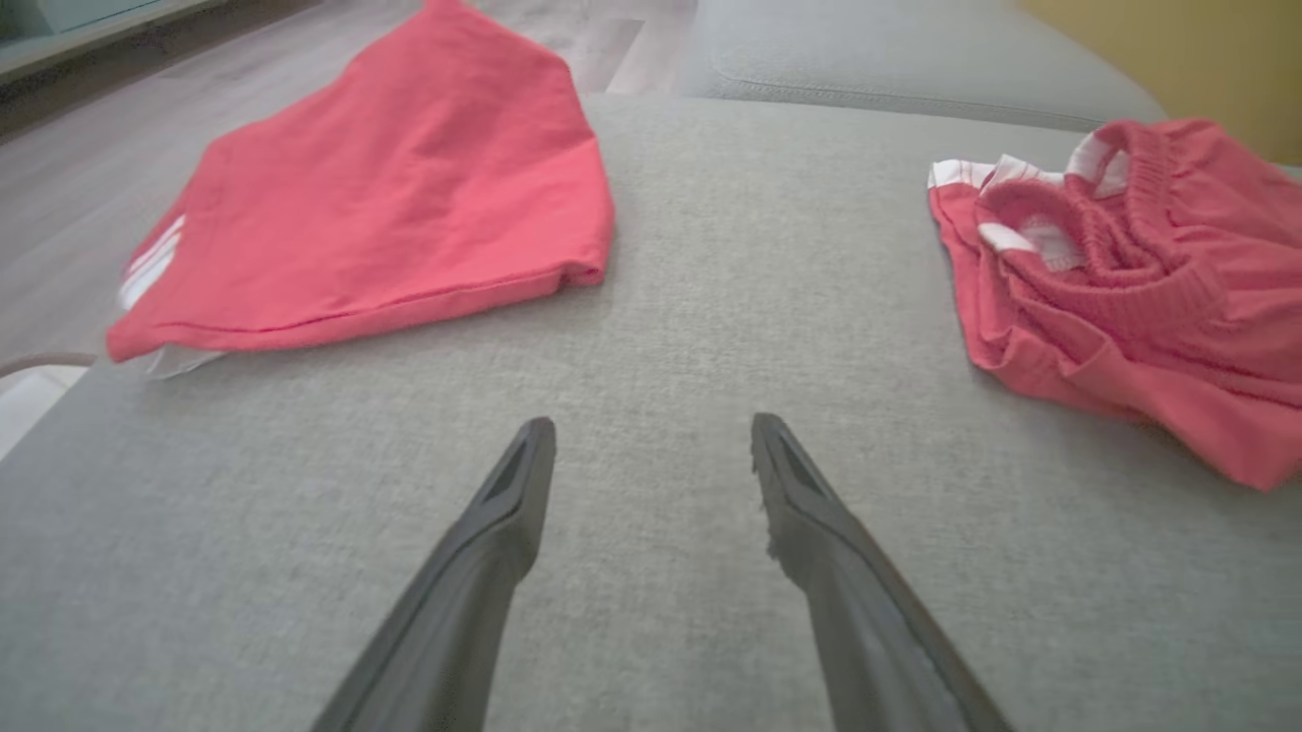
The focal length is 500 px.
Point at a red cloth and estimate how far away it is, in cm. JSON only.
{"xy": [400, 206], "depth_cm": 19.9}
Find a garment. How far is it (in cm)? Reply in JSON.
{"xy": [1127, 255], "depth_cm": 17.0}
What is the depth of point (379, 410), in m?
0.17
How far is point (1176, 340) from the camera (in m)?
0.15
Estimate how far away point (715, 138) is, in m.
0.30
